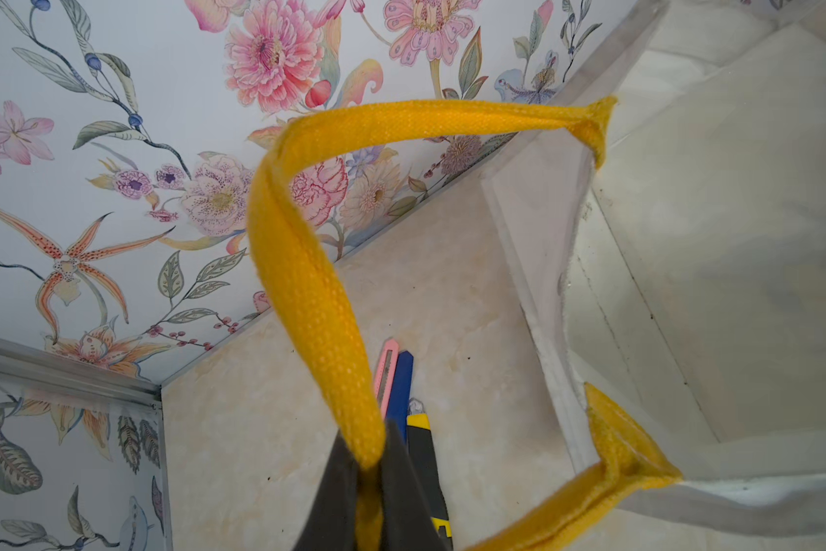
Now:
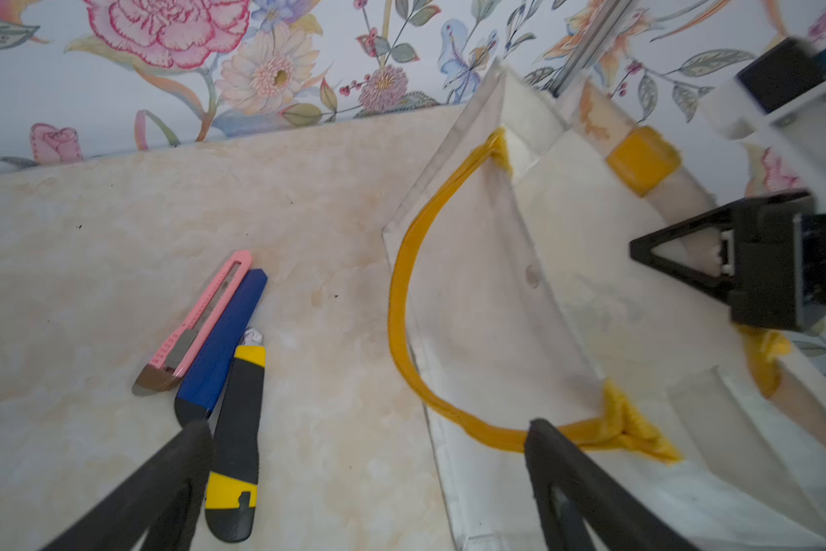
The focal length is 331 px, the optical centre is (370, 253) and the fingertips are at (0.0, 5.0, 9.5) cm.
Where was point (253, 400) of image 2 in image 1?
[429, 456]
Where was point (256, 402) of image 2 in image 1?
[432, 456]
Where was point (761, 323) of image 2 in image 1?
out of view
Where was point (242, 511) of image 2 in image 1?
[443, 540]
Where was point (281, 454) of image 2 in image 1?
[460, 495]
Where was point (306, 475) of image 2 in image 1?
[483, 510]
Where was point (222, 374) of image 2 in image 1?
[403, 439]
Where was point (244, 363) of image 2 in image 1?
[415, 429]
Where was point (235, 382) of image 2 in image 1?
[413, 444]
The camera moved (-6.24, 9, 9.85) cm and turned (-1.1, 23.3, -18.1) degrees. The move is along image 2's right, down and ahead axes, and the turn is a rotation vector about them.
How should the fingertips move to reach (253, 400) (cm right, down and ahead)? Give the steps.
In image 1: (429, 456)
Lens distortion: small, but non-square pixels can throw off triangulation
Estimated depth ~ 29.8 cm
Right of the camera ~ -10.5 cm
Down from the camera ~ 12.4 cm
From the fingertips = (right, down, depth) - fingertips = (-10.5, 12.4, 29.8) - (0.0, 5.0, 9.5) = (-10.5, 7.4, 20.3) cm
Between the fingers? no
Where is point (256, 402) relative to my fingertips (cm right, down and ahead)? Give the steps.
In image 1: (432, 456)
Lens distortion: small, but non-square pixels can throw off triangulation
Estimated depth ~ 29.8 cm
Right of the camera ~ -10.2 cm
Down from the camera ~ 12.6 cm
From the fingertips = (right, down, depth) - fingertips = (-10.2, 12.6, 29.8) - (0.0, 5.0, 9.5) = (-10.2, 7.6, 20.3) cm
Between the fingers? no
